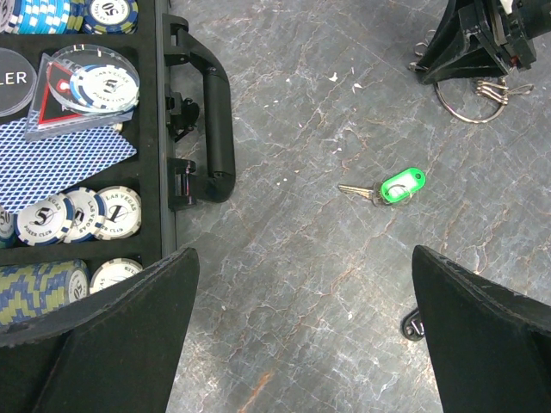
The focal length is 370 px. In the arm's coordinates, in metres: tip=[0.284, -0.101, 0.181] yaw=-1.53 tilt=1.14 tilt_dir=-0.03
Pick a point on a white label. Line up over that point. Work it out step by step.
White label: pixel (110, 17)
Spot straight below the gripper: (274, 281)
Offset right in the picture ≈ -0.131 m
Offset up in the picture ≈ 0.191 m
Picture right, in the arm's axes = (cos(yaw), sin(yaw)) = (cos(-1.53), sin(-1.53)) = (0.041, -0.999)
Picture up, in the arm's axes = (-sin(yaw), cos(yaw)) = (0.999, 0.041)
Move = offset right * picture right + offset up * picture up = -0.131 * (0.041, -0.999) + 0.191 * (0.999, 0.041) = (0.185, 0.139) m
New position = tip + move = (0.284, -0.101) + (0.185, 0.139) = (0.469, 0.038) m
Length of the move = sqrt(0.185^2 + 0.139^2) = 0.231 m
Lined up before the move (within 0.02 m)? 0.231 >= 0.02, so no
